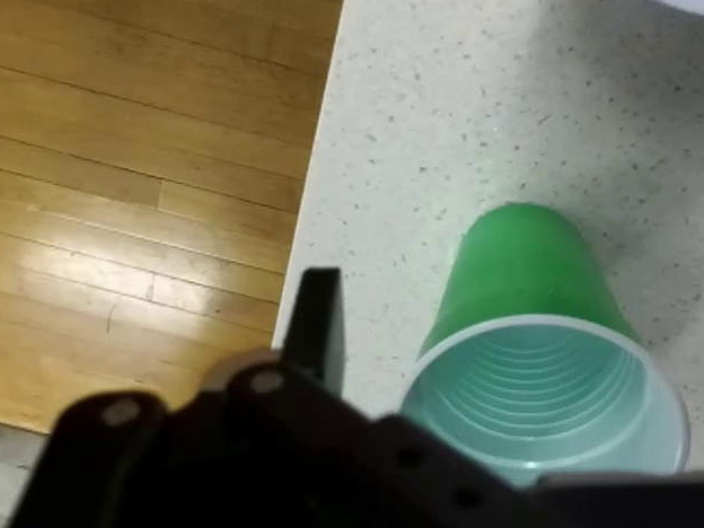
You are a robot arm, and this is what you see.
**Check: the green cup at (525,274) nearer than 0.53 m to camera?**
yep

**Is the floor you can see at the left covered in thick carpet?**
No, most of the floor at the left is wooden planks, not carpet.

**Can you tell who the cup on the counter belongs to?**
No, I can't tell from the photo who owns the cup.

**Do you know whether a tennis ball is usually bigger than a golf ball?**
Yes, a tennis ball is usually bigger than a golf ball.

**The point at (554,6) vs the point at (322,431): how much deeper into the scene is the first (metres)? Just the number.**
0.201

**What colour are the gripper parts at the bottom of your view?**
The gripper parts at the bottom of my view are black.

